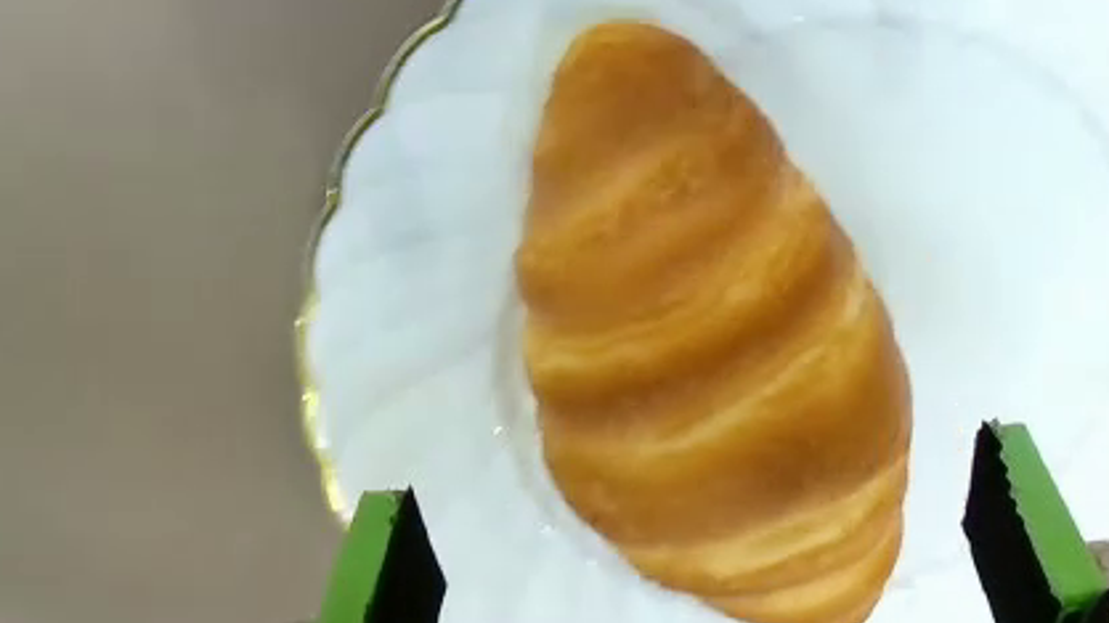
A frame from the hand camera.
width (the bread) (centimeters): 6
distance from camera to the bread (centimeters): 15
